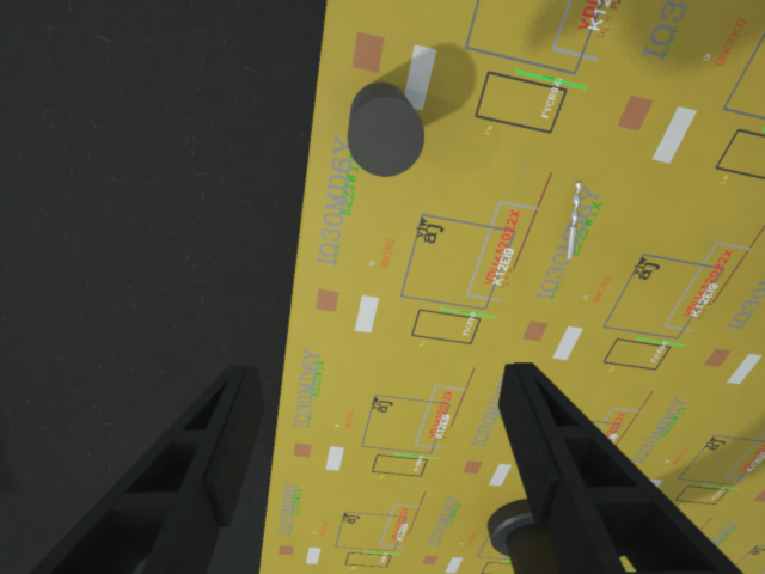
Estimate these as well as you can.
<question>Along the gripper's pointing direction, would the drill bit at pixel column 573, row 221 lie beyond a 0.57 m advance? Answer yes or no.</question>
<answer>No.</answer>
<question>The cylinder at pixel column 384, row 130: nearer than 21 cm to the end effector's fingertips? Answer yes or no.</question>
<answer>Yes.</answer>
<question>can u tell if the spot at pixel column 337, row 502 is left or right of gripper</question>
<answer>Left.</answer>
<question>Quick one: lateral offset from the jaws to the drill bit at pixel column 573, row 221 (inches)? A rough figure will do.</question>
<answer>Right: 6 in.</answer>
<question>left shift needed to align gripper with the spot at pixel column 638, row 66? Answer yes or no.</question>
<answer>No.</answer>
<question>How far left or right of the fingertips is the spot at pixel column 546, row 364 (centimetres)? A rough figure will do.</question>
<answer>Right: 15 cm.</answer>
